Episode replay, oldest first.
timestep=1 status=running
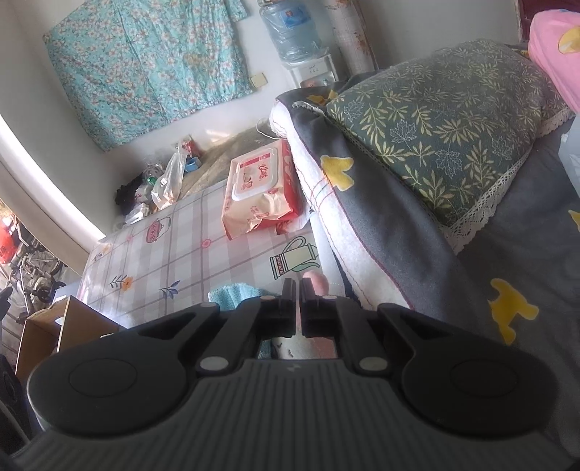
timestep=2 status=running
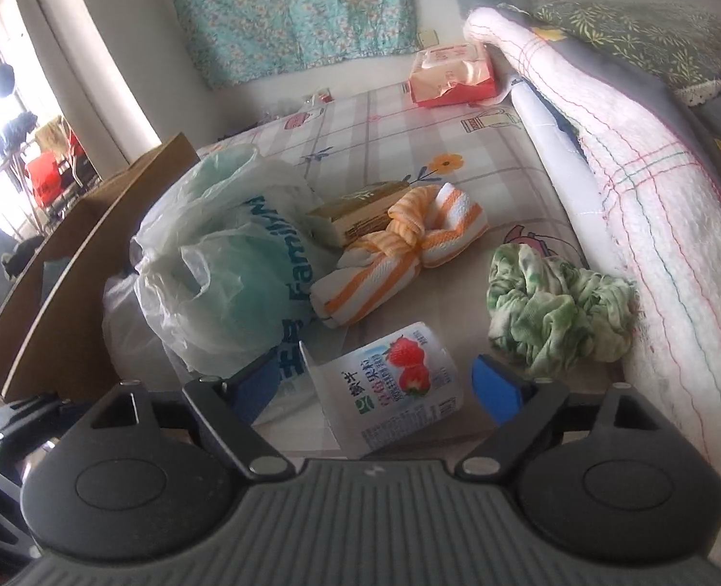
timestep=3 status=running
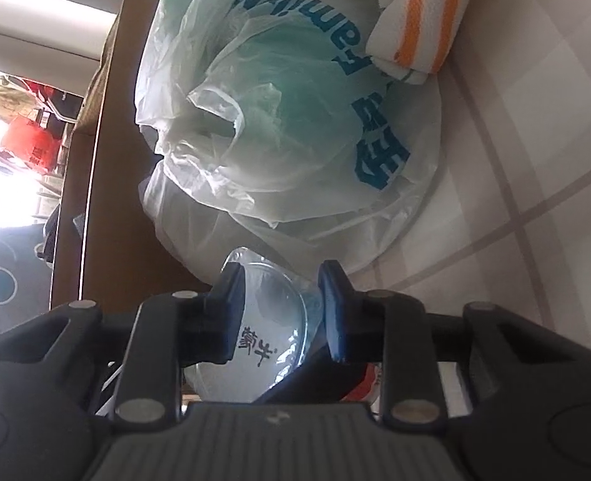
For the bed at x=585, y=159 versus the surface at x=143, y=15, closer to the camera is the bed at x=585, y=159.
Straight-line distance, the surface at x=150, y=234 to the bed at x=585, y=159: 28cm.
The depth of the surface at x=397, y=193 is 21cm.
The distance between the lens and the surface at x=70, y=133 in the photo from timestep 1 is 133cm.
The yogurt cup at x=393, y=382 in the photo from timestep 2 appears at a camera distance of 15cm.
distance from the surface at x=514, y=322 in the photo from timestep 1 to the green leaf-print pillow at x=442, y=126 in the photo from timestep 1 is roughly 23cm
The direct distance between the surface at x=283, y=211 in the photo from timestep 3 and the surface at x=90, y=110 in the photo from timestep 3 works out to 49cm.
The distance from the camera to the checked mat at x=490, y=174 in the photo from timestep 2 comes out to 30cm.
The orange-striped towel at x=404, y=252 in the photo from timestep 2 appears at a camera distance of 23cm.
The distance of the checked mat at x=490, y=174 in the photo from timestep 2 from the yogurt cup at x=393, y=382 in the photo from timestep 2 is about 23cm.
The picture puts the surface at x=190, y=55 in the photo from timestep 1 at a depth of 137cm.
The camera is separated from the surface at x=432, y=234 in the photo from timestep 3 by 20cm.
